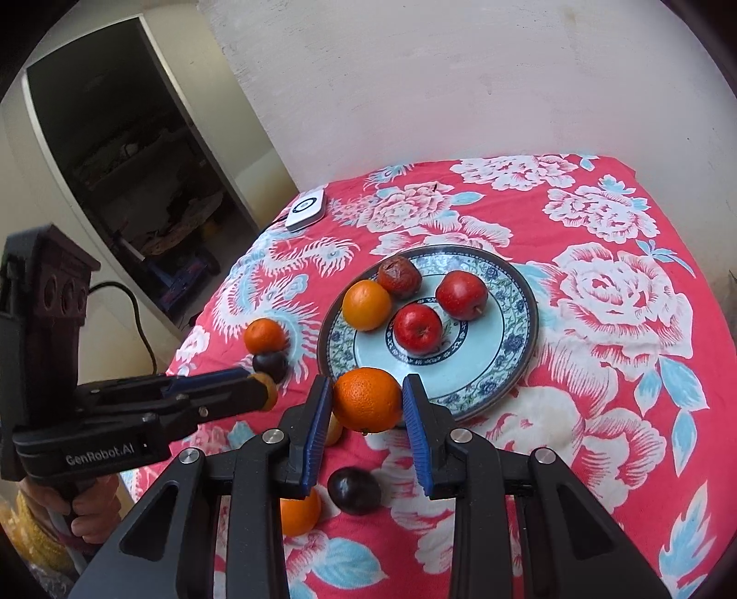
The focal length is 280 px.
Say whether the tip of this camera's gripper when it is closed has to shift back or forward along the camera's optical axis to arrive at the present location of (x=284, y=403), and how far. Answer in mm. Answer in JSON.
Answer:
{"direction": "forward", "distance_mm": 64}

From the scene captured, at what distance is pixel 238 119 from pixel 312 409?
5.506 feet

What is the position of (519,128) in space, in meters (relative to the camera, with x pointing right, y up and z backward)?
(0.209, 0.253, -0.293)

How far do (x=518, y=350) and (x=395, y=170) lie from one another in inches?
13.81

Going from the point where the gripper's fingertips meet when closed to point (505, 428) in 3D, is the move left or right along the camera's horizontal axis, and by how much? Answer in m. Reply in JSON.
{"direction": "right", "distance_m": 0.070}

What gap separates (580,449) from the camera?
0.10 m

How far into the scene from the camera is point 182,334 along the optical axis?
1071 mm

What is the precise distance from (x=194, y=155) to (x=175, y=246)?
1.31 m

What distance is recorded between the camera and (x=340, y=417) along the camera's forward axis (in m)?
0.12

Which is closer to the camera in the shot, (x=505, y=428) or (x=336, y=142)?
(x=505, y=428)

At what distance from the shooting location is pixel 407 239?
0.28m

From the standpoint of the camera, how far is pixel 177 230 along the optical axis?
2.29m

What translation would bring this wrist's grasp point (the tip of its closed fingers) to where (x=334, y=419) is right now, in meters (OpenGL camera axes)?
(-0.021, -0.025, -0.022)

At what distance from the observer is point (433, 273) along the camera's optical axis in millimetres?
220

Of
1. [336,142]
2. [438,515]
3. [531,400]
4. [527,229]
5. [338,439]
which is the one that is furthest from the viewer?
[336,142]

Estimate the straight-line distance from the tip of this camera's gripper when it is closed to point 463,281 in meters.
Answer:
0.09

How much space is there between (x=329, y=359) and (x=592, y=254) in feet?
0.73

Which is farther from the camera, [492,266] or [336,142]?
[336,142]

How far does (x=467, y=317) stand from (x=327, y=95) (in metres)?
0.40

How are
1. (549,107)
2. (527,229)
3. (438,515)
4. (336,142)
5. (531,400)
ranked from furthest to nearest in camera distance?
(336,142)
(549,107)
(527,229)
(531,400)
(438,515)

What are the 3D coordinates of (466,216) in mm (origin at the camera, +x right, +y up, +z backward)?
(98, 94, -263)

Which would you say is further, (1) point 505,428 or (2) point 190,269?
(2) point 190,269

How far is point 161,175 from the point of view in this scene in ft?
7.56

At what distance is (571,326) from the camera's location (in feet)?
0.48

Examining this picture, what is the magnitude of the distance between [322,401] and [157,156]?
362.2cm

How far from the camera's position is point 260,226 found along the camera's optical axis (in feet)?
4.84

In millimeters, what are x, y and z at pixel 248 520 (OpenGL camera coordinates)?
(-26, -46, -45)
